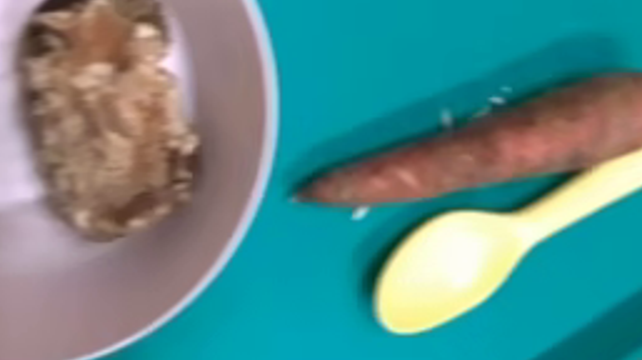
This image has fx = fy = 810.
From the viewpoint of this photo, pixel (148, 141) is 20.3 cm away.
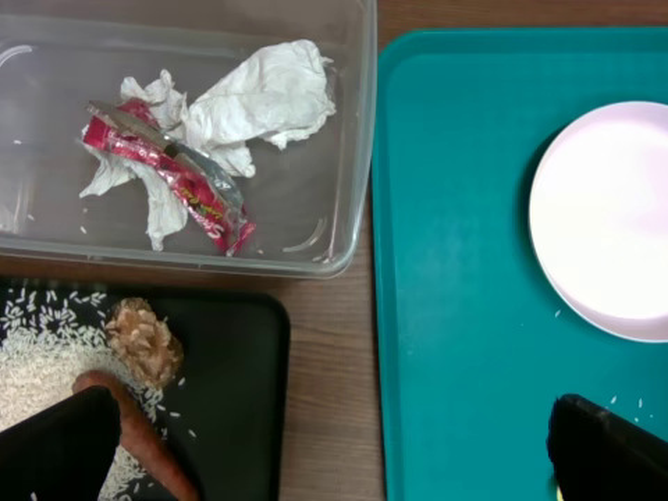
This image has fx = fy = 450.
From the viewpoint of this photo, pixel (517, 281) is 35.5 cm away.
